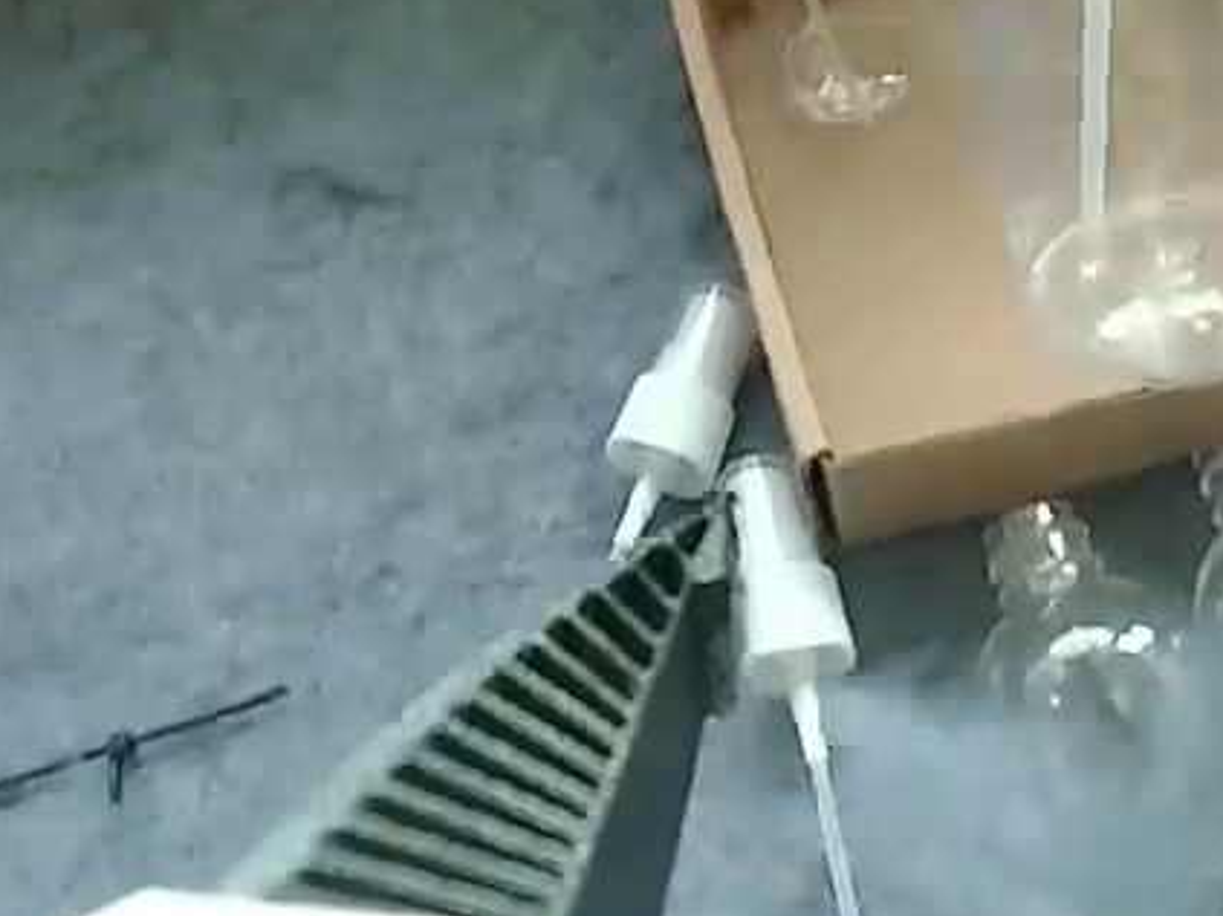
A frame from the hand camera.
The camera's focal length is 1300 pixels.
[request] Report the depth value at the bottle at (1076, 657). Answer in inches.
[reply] 8.8 inches
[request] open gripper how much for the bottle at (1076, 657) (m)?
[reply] 0.049 meters
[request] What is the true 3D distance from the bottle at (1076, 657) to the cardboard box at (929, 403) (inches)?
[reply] 2.7 inches
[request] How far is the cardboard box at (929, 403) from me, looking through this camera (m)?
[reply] 0.274 meters
